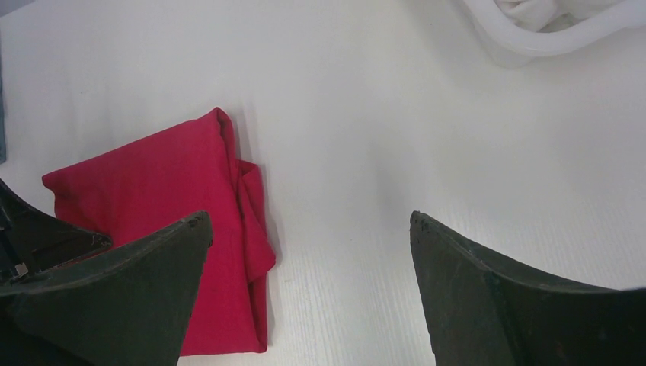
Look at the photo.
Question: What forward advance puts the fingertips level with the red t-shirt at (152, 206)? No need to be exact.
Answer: 13 cm

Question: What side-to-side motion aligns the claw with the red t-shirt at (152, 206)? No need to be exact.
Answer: Left by 18 cm

